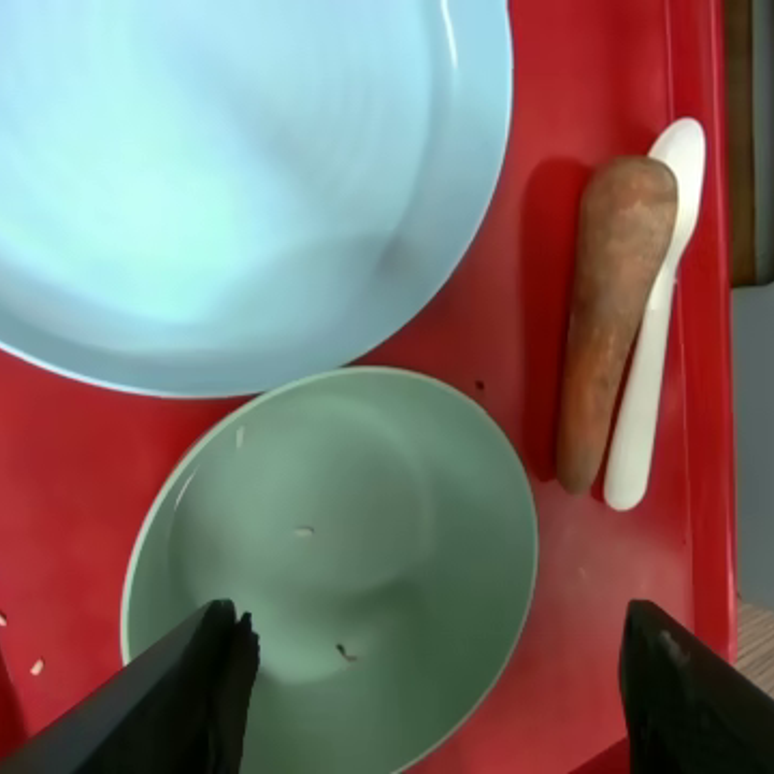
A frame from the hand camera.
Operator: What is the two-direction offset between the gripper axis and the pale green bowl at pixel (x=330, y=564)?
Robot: The sideways and vertical offset from the gripper's axis to the pale green bowl at pixel (x=330, y=564) is 3.4 centimetres left and 7.9 centimetres down.
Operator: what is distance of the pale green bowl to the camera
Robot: In camera coordinates, the pale green bowl has a depth of 22.8 centimetres.
